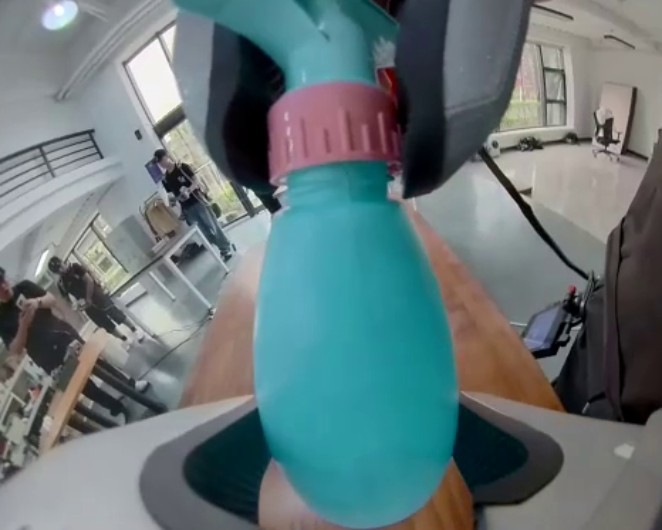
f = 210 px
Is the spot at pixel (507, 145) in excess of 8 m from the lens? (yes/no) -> No.
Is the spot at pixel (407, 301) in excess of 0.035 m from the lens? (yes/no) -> Yes.
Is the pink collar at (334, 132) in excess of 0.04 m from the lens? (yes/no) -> Yes.
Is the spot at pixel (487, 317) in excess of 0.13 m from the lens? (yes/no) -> Yes.
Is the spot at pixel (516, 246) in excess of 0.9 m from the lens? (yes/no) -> Yes.
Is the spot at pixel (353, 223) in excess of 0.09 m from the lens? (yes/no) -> No.
